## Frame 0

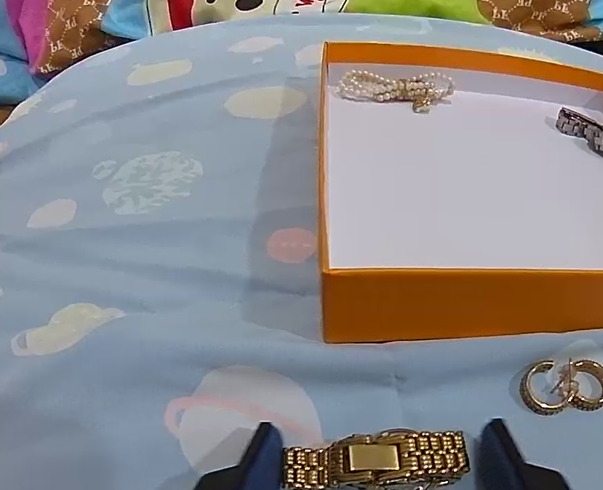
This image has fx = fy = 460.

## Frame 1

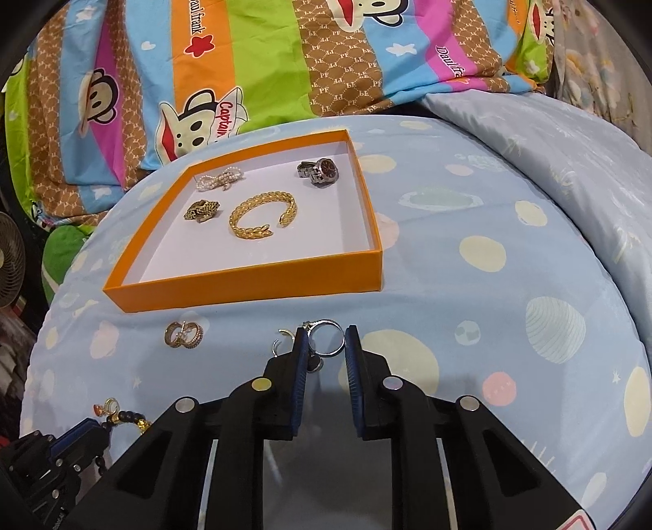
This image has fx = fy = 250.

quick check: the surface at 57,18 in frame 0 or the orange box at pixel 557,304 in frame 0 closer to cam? the orange box at pixel 557,304 in frame 0
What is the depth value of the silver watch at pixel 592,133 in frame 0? around 22.9 centimeters
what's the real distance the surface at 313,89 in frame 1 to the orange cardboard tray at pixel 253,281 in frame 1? around 43.6 centimeters
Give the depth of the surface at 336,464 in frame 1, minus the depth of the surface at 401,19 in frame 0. -30.8 centimeters
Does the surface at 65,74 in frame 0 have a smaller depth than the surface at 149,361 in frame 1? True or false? false
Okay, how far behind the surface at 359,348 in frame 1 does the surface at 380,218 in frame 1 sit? around 8.6 centimeters
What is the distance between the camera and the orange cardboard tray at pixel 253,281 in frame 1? around 13.2 centimeters
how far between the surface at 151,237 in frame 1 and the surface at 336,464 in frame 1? around 24.9 centimeters
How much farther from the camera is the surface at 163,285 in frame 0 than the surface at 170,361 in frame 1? 3.4 centimeters
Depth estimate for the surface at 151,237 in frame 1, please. around 20.8 centimeters
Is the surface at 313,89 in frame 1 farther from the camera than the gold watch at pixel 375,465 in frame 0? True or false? true
